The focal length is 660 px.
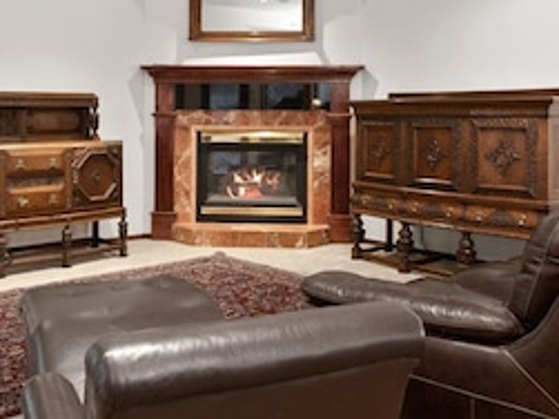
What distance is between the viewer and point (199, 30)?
5.79 m

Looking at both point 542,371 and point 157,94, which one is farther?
point 157,94

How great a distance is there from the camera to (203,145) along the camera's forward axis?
5.89m

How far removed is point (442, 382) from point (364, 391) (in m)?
0.76

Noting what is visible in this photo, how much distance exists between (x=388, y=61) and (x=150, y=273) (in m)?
2.73

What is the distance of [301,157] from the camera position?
5.88m

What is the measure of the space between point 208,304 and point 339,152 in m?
3.31

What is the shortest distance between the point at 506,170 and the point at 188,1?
3174 mm

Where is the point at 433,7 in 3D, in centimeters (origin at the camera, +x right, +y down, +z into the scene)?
(126, -167, 533)

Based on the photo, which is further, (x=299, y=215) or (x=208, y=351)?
(x=299, y=215)

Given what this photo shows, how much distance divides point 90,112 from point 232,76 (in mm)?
1253

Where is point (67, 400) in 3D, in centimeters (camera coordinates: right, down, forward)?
(-47, 41, 151)

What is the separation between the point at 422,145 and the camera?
15.8ft

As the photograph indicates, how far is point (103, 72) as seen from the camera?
569 cm

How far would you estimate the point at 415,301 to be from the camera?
2.03 metres

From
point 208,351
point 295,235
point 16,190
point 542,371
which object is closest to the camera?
point 208,351

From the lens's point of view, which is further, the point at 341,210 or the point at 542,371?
the point at 341,210

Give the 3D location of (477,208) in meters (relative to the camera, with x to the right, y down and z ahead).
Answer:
(1.31, -0.03, 4.52)

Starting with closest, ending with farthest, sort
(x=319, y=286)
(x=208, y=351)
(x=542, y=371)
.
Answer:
(x=208, y=351), (x=542, y=371), (x=319, y=286)

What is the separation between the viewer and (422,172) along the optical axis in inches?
190

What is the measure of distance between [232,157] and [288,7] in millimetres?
1447

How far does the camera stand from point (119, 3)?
5.69 m

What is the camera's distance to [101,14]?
560 cm
